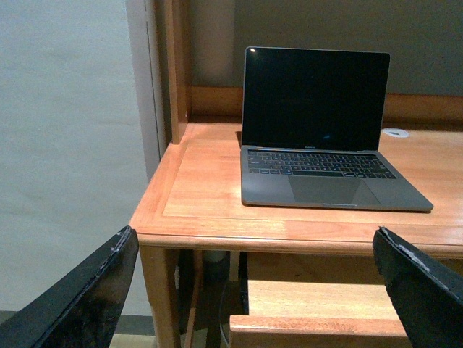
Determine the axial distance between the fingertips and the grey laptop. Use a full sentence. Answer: The remaining forward travel before the fingers are even with the grey laptop is 378 millimeters.
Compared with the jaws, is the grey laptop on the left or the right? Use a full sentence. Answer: With respect to the fingers, the grey laptop is located on the right.
